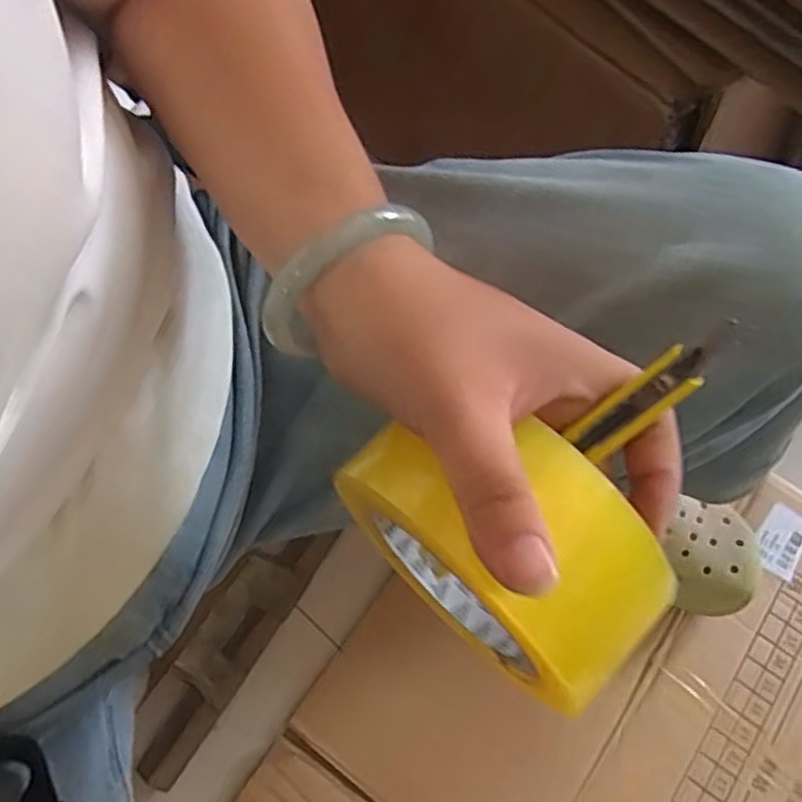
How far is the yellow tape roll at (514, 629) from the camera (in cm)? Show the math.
Edge pixels: (385, 426), (629, 655)
Real size ≈ 11.9 cm
Size in the image = √((629 − 385)² + (655 − 426)²) = 335 px
Focal length ≈ 730 px
Depth = focal length × real size / size in the image = 730 × 11.9 / 335 = 25.9 cm
